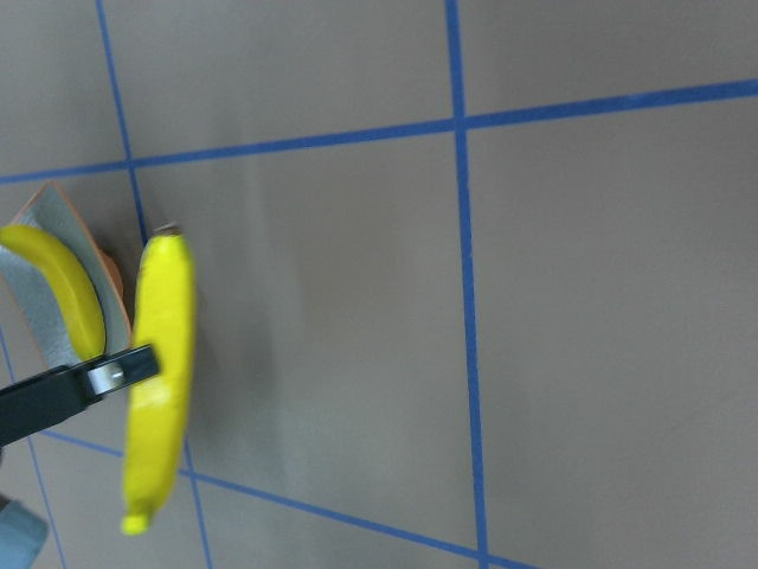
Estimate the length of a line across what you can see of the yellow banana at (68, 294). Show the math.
True size ≈ 17.2 cm
Edges: (20, 225), (104, 346)
Size in the image = √((104 − 20)² + (346 − 225)²) = 147 px
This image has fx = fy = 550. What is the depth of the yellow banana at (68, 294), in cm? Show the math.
Distance = focal length × true size ÷ size in the image = 550 × 17.2 ÷ 147 = 64.4 cm
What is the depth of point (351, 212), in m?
0.496
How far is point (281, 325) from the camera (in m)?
0.575
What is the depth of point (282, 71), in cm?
49.3
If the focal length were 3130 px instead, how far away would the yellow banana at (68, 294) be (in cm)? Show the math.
Distance = focal length × true size ÷ size in the image = 3130 × 17.2 ÷ 147 = 366.2 cm
